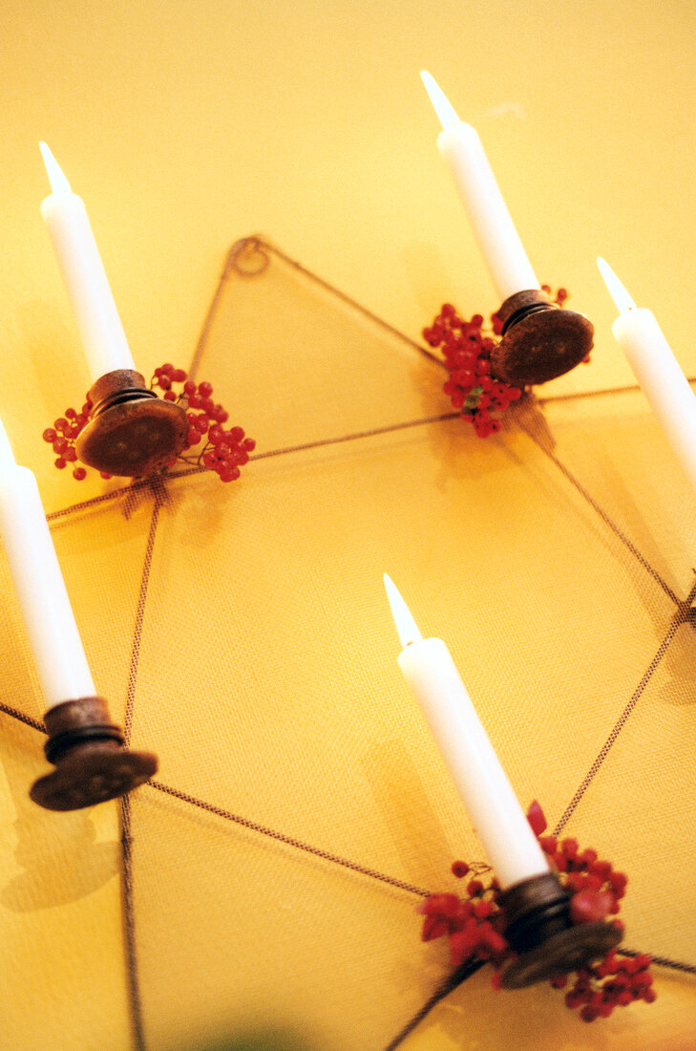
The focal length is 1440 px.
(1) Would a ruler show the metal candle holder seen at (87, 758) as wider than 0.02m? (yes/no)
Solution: yes
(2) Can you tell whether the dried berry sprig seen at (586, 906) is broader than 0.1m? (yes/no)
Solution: no
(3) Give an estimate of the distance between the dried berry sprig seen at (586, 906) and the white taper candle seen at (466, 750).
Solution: 0.060m
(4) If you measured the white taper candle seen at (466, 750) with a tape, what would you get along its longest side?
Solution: 0.106m
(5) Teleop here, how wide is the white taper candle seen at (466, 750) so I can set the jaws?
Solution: 0.015m
